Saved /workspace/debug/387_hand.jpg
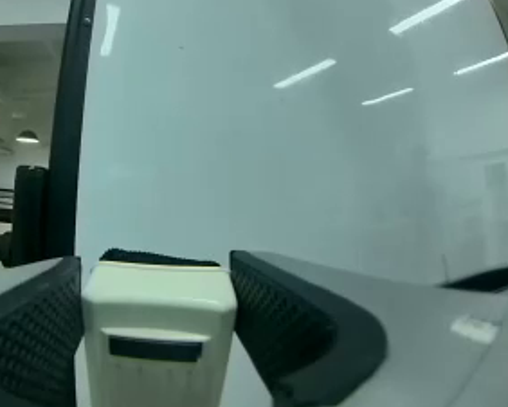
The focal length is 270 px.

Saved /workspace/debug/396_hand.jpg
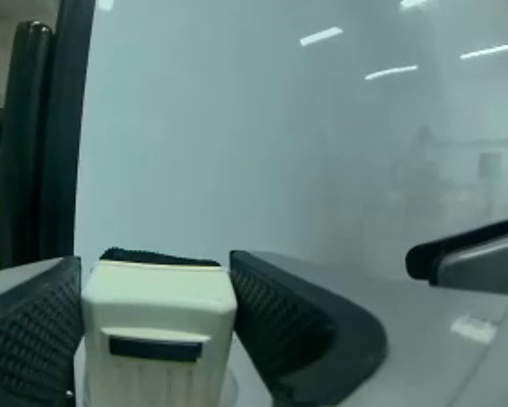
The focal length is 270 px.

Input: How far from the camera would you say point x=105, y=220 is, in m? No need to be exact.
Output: ~0.13 m
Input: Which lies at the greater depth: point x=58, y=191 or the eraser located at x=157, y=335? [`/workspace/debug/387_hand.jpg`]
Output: Point x=58, y=191
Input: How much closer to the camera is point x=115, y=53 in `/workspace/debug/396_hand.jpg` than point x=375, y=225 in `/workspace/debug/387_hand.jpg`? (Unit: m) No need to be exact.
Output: 0.18 m
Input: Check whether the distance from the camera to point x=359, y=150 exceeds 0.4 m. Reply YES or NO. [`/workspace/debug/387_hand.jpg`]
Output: NO
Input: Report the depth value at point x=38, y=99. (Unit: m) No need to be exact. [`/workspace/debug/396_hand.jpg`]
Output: ~0.09 m
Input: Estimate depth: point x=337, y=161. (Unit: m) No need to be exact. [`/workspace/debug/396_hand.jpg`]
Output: ~0.21 m
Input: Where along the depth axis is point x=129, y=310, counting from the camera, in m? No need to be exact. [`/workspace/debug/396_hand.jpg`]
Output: ~0.07 m
